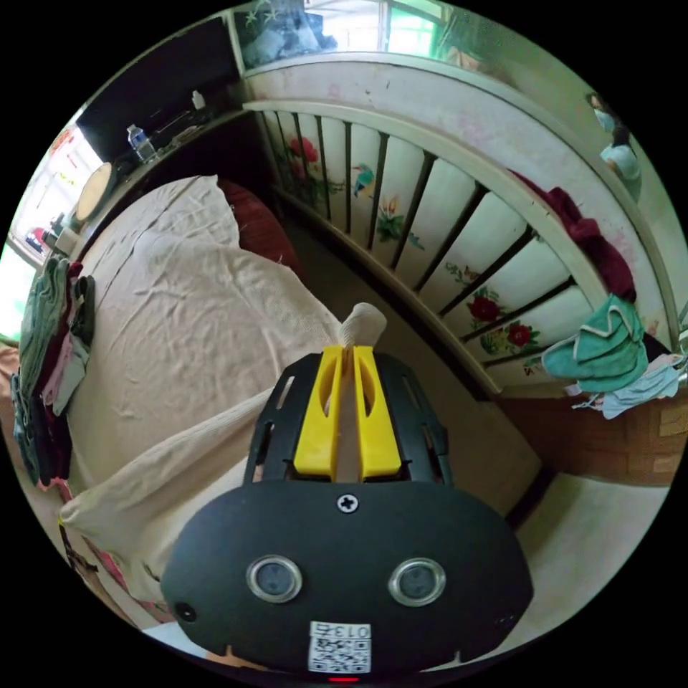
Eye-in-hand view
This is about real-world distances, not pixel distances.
the spot at pixel (205, 274) / the spot at pixel (357, 169) distance: 53 cm
the spot at pixel (274, 374) distance from the spot at pixel (474, 383): 101 cm
the spot at pixel (205, 274) depth (from camera): 24 cm
the spot at pixel (274, 374) observed depth: 21 cm
